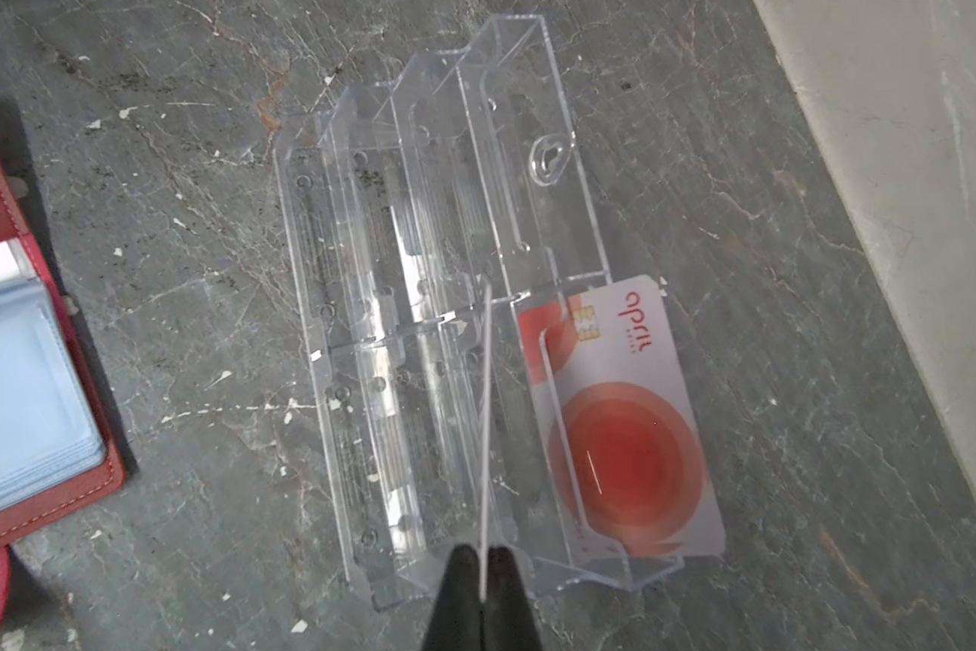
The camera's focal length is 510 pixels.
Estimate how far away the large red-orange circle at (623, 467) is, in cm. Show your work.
Actual size: about 5.0 cm
Edges: (584, 512), (674, 409)
Apparent size = sqrt((674 - 584)^2 + (512 - 409)^2) = 137 px
Distance = focal length * actual size / apparent size = 510 * 5.0 / 137 = 18.6 cm
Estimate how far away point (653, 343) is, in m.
0.18
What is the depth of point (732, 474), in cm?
31.4
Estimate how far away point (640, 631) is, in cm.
27.0
